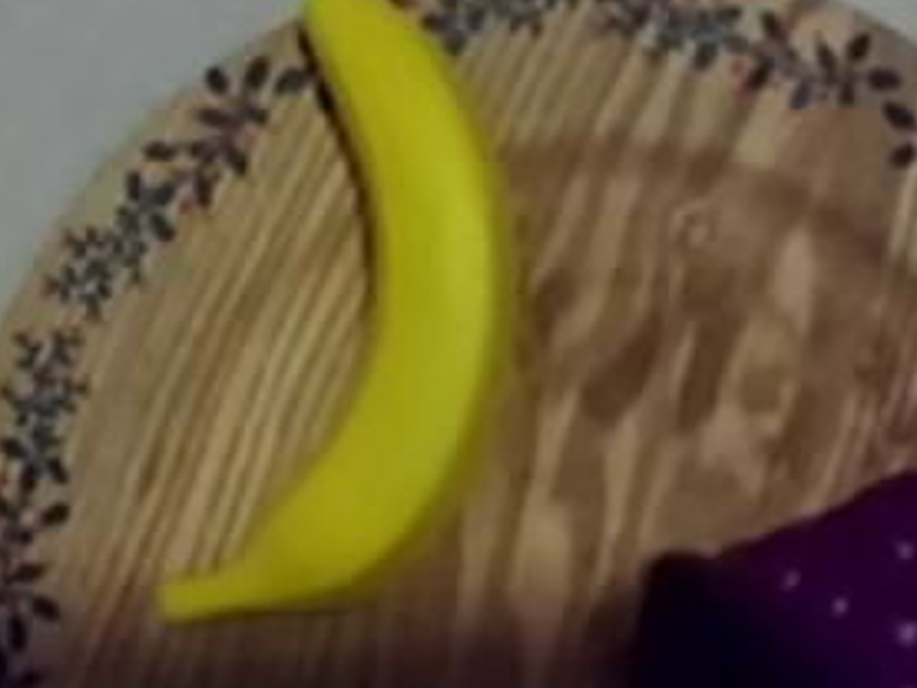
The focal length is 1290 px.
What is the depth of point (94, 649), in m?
0.309
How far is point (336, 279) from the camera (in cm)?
32.0
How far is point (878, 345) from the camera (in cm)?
29.5
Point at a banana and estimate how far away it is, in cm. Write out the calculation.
Location: (372, 501)
Endpoints: (305, 604), (439, 51)
Apparent size = sqrt((439 - 305)**2 + (604 - 51)**2) = 569 px
Real size ~ 13.2 cm
Distance from the camera = focal length * real size / apparent size = 1290 * 13.2 / 569 = 29.9 cm
